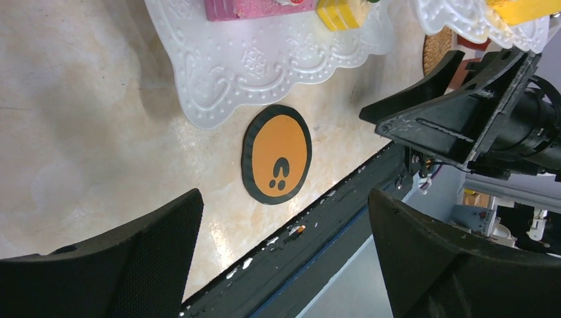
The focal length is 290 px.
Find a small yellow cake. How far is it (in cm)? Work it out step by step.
Location: (343, 13)
Edge pixels: (319, 15), (367, 15)
Span in the image = 367 - 319 = 48 px
Actual span ≈ 3.9 cm
Distance = focal length · actual span / span in the image = 290 · 3.9 / 48 = 23.6 cm
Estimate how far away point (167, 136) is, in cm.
17.7
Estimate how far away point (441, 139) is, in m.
0.25
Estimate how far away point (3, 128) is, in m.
0.12
